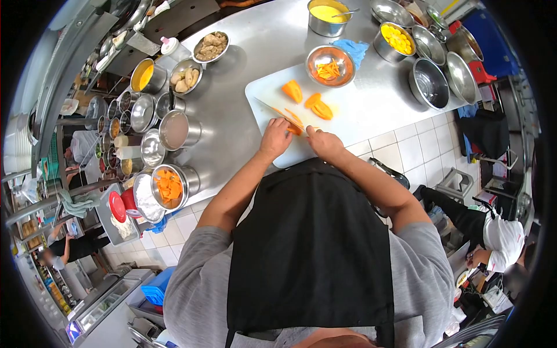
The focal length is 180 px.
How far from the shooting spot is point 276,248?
23.9 cm

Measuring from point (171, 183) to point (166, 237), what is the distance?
58.95 inches

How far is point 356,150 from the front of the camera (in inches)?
51.24

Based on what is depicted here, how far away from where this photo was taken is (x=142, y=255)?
164.3cm

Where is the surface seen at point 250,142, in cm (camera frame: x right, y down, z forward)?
(-9.0, -13.1, 64.8)

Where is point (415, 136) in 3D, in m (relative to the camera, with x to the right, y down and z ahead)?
(1.243, -0.365, 1.172)

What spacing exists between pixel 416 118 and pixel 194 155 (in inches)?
38.26

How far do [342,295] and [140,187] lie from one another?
2.857ft

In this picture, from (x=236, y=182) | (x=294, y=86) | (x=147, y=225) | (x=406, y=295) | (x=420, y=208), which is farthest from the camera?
(x=147, y=225)

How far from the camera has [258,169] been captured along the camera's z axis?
51.0 cm

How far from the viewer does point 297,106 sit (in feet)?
1.922

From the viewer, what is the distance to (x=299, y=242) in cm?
24.2

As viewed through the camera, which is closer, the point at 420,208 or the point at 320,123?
the point at 420,208

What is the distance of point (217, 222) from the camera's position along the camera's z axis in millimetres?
370

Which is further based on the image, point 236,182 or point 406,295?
point 236,182

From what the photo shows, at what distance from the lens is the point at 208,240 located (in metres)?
0.306

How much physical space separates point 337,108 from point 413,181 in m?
1.227

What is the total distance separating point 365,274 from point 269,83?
2.016 ft

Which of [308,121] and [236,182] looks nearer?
[236,182]

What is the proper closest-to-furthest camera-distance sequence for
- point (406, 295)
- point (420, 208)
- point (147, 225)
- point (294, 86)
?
point (406, 295) < point (420, 208) < point (294, 86) < point (147, 225)

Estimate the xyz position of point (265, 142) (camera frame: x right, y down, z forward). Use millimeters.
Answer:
(-25, -107, 538)

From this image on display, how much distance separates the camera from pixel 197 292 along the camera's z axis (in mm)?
179

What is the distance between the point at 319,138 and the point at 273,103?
219 millimetres
